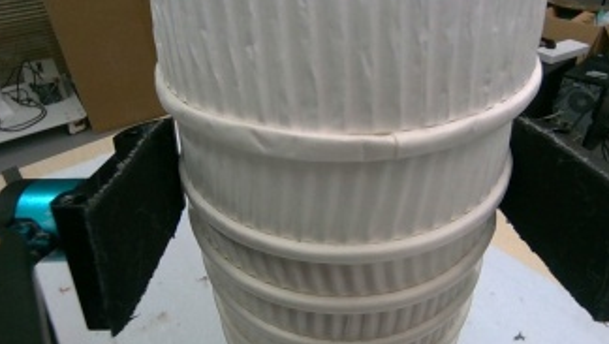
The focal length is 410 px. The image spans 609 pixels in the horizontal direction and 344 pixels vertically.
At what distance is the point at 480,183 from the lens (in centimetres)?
6.8

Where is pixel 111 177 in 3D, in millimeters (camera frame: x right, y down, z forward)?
(-35, 1, 74)

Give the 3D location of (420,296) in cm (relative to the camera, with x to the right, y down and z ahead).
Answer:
(2.1, 2.2, 7.4)

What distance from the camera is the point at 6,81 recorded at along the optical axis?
212.6 cm

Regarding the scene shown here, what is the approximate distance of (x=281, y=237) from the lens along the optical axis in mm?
67

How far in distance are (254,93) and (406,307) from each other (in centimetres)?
4.8

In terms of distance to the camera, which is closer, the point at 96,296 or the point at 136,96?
the point at 96,296

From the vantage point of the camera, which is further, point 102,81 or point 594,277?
point 102,81

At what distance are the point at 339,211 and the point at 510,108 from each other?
1.17 inches

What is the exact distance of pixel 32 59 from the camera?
7.045 ft

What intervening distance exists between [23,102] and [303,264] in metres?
2.44

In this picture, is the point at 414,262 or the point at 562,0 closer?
the point at 414,262

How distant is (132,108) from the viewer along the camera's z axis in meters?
1.95

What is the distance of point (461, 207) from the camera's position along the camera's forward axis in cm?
6.8

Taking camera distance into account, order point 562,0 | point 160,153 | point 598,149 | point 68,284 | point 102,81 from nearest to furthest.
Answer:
point 160,153 → point 68,284 → point 598,149 → point 102,81 → point 562,0

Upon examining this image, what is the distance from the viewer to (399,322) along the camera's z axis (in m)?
0.08

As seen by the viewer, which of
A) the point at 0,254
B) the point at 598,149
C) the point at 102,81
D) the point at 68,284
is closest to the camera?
the point at 0,254

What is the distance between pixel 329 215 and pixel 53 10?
1937mm

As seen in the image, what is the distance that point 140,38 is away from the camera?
1809 millimetres

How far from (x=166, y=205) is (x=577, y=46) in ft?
6.01

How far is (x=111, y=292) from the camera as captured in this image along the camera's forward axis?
7.4 centimetres

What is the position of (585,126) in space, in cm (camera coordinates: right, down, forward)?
(99.0, -15.9, 141.8)

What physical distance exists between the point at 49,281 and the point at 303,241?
1.429 ft
